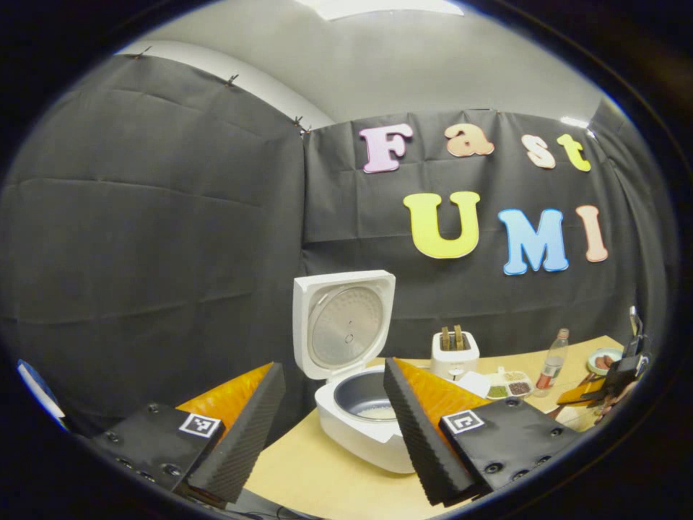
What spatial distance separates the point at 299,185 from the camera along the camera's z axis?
1245 millimetres

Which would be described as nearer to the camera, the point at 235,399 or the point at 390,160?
the point at 235,399

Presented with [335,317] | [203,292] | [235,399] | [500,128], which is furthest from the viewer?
[500,128]

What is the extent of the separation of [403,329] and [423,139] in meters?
1.092

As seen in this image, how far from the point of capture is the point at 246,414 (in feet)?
0.240

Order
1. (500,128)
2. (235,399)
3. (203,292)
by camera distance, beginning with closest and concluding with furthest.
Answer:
(235,399) < (203,292) < (500,128)

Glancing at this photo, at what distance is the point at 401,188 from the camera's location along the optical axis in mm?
1041

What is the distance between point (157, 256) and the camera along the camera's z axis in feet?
1.722

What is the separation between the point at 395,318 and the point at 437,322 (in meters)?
0.192

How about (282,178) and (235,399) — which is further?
(282,178)

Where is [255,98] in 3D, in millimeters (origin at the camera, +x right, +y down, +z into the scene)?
(-493, -1046, 927)

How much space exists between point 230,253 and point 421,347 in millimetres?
915

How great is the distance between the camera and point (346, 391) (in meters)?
0.432

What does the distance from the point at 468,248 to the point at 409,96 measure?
2430 millimetres

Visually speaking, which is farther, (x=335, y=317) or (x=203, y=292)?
(x=203, y=292)

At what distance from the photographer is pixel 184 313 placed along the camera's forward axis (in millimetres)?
588

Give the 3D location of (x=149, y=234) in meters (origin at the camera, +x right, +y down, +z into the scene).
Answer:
(-0.583, -0.091, 0.500)

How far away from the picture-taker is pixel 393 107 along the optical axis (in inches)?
89.61

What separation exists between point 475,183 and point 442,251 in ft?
1.334

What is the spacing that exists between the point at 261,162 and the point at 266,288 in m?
0.687

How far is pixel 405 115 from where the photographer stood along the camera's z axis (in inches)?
42.75

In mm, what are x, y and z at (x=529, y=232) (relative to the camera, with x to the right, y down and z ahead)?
(811, -142, 777)

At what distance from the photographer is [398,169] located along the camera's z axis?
3.479ft
